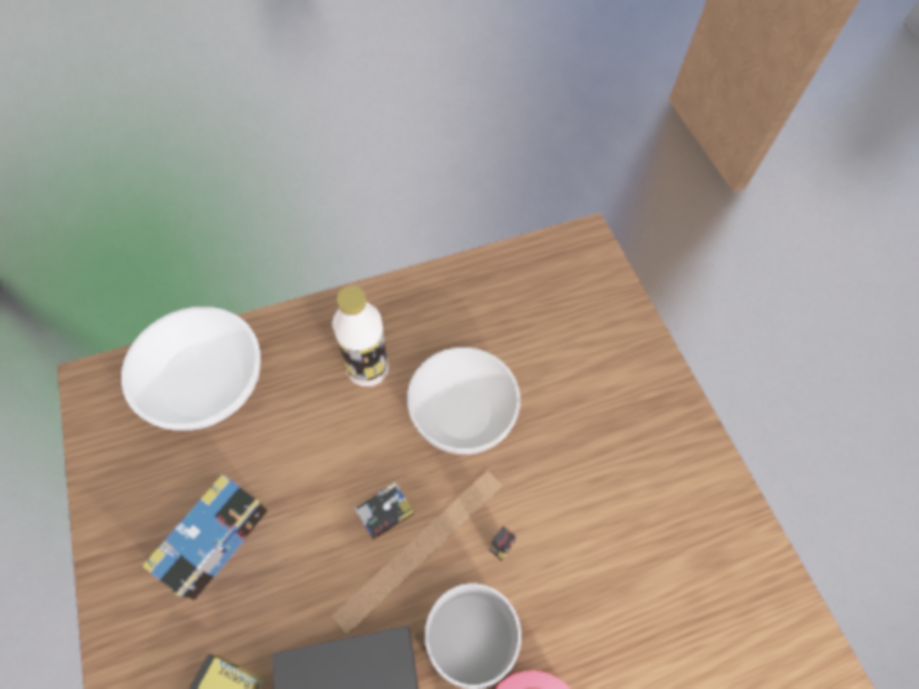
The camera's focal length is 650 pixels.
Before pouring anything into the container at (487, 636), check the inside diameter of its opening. About 8.8 cm
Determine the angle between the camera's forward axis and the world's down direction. About 28°
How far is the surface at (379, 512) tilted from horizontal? About 0°
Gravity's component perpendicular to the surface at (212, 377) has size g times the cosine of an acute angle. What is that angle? About 0°
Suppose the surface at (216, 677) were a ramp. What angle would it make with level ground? About 0°
